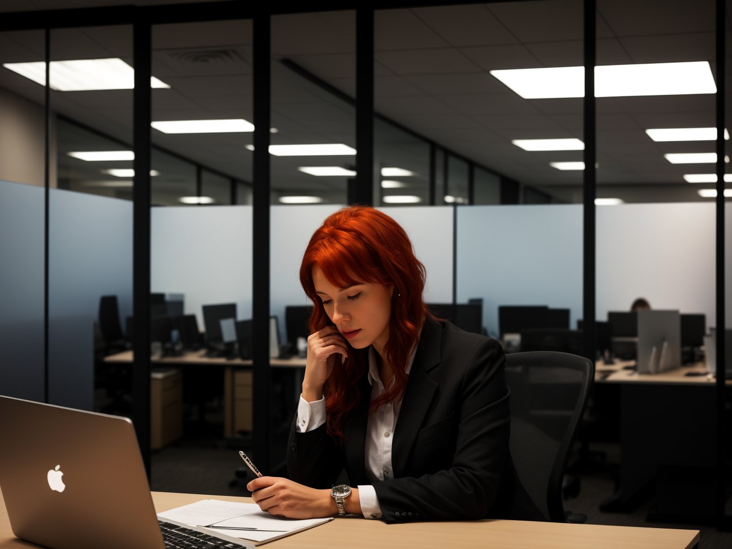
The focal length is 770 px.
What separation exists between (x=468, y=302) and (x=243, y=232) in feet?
4.59

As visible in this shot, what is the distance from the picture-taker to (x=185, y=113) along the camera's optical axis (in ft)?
15.2

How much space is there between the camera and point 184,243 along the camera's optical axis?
4603 mm

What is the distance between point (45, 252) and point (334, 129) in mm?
1740

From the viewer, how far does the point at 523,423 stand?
1.95m

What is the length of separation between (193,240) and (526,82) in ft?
7.11

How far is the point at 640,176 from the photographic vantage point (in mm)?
5923

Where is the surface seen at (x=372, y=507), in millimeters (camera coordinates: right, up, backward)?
(13, -458, -1514)

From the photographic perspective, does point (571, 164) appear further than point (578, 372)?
Yes

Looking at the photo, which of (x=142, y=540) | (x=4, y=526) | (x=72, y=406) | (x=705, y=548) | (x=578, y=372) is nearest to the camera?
(x=142, y=540)

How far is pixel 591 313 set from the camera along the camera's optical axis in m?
3.68

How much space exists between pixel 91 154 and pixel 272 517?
3.39 meters

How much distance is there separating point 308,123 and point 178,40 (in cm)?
84

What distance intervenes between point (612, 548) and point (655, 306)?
166 inches

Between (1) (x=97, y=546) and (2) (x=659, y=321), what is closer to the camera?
(1) (x=97, y=546)

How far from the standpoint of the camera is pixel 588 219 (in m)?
3.63

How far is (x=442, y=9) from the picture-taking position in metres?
3.86

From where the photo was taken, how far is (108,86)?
4296mm

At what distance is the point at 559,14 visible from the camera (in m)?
3.78

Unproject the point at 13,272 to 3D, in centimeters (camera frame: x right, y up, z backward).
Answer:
(-192, 1, -415)

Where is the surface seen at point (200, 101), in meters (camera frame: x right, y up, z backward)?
(-0.99, 1.03, -4.57)

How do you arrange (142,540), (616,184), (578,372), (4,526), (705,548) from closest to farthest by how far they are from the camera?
(142,540), (4,526), (578,372), (705,548), (616,184)

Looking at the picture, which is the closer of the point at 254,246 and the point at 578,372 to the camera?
the point at 578,372
